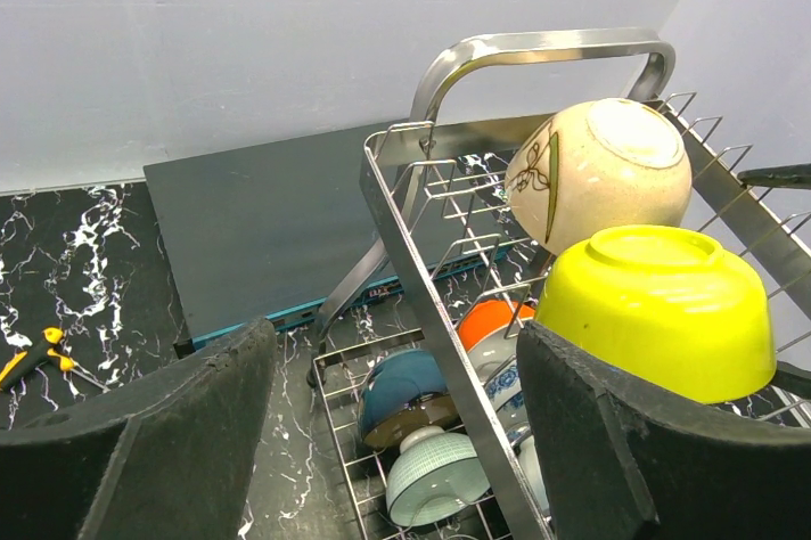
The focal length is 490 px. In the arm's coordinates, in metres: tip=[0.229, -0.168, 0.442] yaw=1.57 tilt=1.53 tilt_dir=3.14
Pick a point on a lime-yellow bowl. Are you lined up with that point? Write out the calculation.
Lime-yellow bowl: pixel (654, 297)
Where the gripper would land if lowered straight down: below the picture
Offset right in the picture ≈ 0.116 m
Offset up in the picture ≈ 0.041 m
Picture right, in the arm's axes = (cos(yaw), sin(yaw)) = (cos(1.57), sin(1.57)) = (0.001, 1.000)
Picture up, in the arm's axes = (-sin(yaw), cos(yaw)) = (-1.000, 0.001)
Move = offset right · picture right + offset up · picture up = 0.116 · (0.001, 1.000) + 0.041 · (-1.000, 0.001) = (-0.041, 0.116) m
New position = tip + move = (0.229, -0.168) + (-0.041, 0.116) = (0.188, -0.052) m
Distance to move = √((-0.041)² + 0.116²) = 0.123 m
Lined up (within 0.02 m)? 0.123 ≥ 0.02, so no
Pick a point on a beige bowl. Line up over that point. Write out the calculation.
Beige bowl: pixel (597, 176)
Where the gripper would land if lowered straight down: below the picture
Offset right in the picture ≈ 0.120 m
Offset up in the picture ≈ 0.132 m
Picture right, in the arm's axes = (cos(yaw), sin(yaw)) = (cos(1.57), sin(1.57)) = (0.001, 1.000)
Picture up, in the arm's axes = (-sin(yaw), cos(yaw)) = (-1.000, 0.001)
Move = offset right · picture right + offset up · picture up = 0.120 · (0.001, 1.000) + 0.132 · (-1.000, 0.001) = (-0.132, 0.120) m
New position = tip + move = (0.229, -0.168) + (-0.132, 0.120) = (0.097, -0.048) m
Distance to move = √((-0.132)² + 0.120²) = 0.178 m
Lined up to begin with (within 0.02 m)? 0.178 ≥ 0.02, so no
